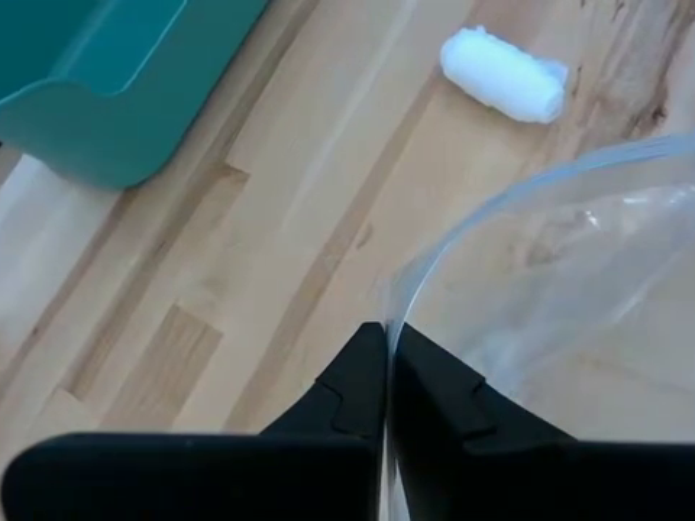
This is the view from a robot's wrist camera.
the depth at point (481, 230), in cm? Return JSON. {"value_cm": 27.0}
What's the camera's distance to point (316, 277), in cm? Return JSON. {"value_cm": 28.5}
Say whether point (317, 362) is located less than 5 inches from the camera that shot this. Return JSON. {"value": false}
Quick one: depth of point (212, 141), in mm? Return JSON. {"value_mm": 334}
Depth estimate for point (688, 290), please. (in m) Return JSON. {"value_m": 0.243}
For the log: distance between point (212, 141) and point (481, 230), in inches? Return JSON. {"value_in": 7.8}
